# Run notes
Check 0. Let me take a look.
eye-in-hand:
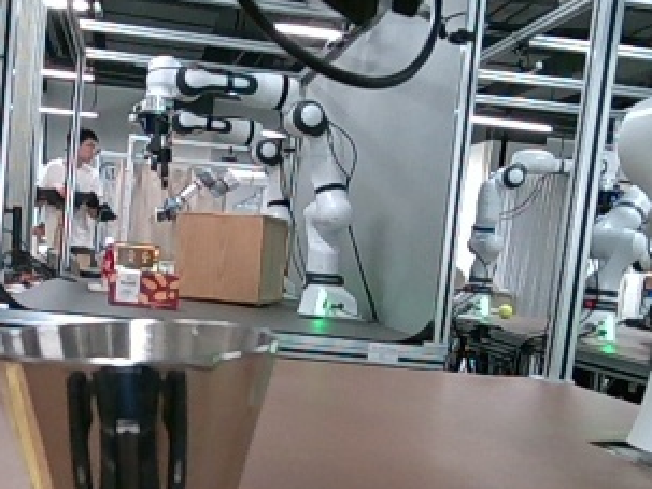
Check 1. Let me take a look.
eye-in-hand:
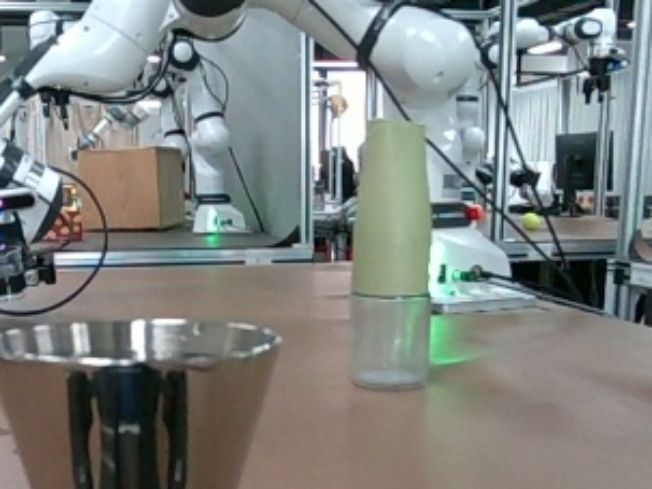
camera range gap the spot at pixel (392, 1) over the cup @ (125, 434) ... 0.980 m
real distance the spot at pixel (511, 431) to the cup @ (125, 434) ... 0.550 m
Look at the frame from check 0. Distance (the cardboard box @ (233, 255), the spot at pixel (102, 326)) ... 2.954 m
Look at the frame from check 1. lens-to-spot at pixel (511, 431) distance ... 0.627 m
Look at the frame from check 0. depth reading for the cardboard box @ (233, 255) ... 3.083 m
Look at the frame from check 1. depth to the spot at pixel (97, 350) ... 0.148 m
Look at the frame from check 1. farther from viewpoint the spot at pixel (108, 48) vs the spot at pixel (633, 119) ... the spot at pixel (633, 119)
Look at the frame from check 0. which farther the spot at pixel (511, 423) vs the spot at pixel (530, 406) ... the spot at pixel (530, 406)
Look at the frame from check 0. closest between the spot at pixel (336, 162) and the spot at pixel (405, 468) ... the spot at pixel (405, 468)
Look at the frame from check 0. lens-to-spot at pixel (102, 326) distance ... 0.146 m
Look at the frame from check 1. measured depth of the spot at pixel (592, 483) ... 0.520 m
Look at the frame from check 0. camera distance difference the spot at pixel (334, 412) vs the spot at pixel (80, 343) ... 0.879 m
